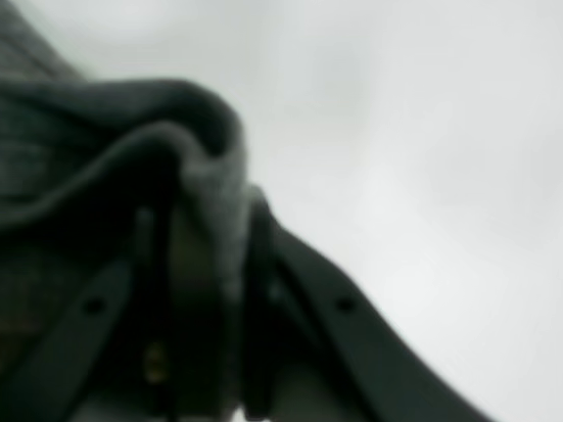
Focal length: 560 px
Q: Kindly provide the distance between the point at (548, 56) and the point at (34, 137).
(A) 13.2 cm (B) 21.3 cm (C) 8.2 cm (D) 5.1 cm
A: (A) 13.2 cm
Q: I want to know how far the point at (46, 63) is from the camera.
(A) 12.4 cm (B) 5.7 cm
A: (A) 12.4 cm
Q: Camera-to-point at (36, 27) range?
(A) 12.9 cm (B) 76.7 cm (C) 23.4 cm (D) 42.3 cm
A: (A) 12.9 cm
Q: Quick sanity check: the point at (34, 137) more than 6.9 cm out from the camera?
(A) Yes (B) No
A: (A) Yes
